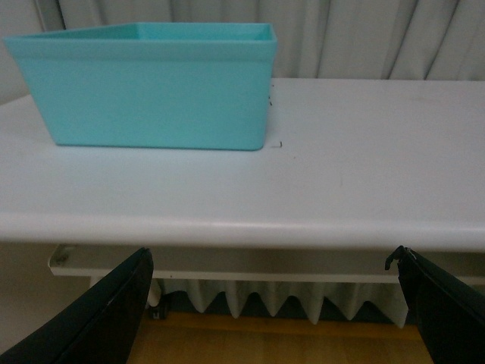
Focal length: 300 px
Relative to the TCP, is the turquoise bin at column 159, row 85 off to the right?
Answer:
nope
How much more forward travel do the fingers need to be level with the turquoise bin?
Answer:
roughly 239 millimeters
